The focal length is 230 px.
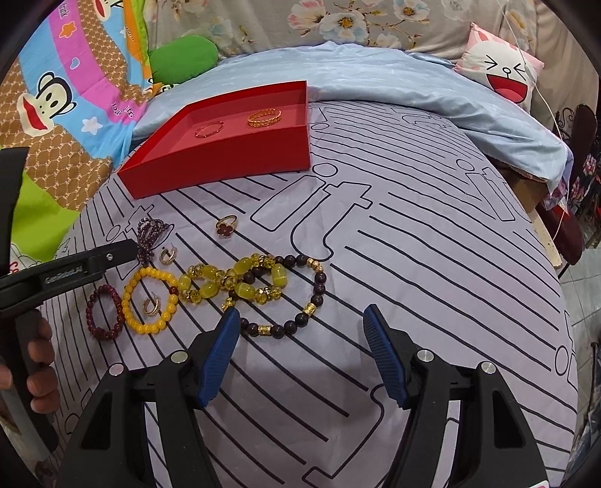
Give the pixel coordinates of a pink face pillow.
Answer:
[503,75]

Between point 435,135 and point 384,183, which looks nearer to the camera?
point 384,183

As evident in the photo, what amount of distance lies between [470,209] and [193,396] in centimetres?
24.4

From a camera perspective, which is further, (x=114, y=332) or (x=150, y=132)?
(x=150, y=132)

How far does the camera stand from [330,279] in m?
0.155

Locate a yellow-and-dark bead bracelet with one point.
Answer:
(263, 289)

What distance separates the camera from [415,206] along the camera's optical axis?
0.185 metres

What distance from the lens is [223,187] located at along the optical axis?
231 mm

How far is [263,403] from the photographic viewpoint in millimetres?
112

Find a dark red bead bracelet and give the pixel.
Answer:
(104,314)

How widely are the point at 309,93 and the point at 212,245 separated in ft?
1.100

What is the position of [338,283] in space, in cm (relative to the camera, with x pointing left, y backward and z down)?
(-2.4, -15.3, 2.1)

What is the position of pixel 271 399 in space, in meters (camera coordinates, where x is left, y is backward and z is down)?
(0.018, -0.114, 0.084)

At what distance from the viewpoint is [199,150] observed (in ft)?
0.663

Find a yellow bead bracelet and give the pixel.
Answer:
[149,300]

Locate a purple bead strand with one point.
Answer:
[150,237]

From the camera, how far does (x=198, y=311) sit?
0.152 meters

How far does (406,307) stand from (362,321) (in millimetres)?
31

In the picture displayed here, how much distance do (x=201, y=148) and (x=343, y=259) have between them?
0.174 m

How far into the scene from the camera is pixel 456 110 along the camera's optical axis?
31.9 centimetres

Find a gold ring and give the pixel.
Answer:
(225, 224)

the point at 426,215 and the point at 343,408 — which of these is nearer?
the point at 343,408

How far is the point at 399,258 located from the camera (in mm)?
157
